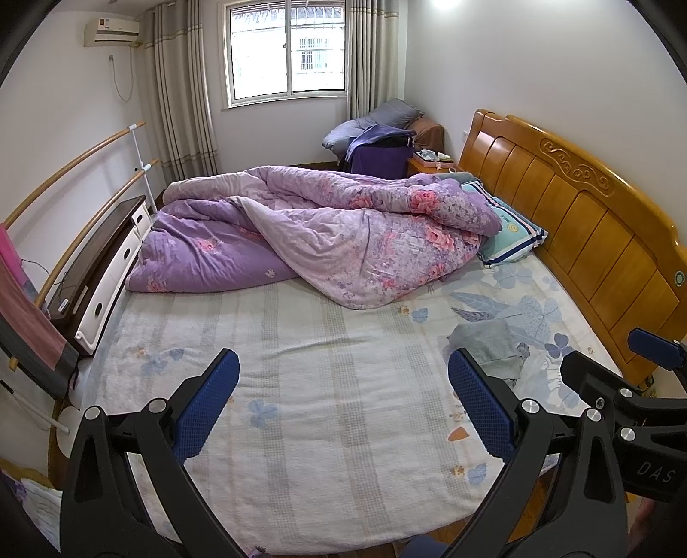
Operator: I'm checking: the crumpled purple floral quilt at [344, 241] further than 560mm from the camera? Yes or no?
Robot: yes
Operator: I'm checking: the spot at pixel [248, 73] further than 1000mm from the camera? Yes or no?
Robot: yes
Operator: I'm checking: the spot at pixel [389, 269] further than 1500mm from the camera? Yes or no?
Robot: no
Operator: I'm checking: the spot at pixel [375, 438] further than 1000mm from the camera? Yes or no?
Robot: no
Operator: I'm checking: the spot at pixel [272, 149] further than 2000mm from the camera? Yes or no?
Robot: yes
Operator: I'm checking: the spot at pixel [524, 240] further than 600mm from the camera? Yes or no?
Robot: yes
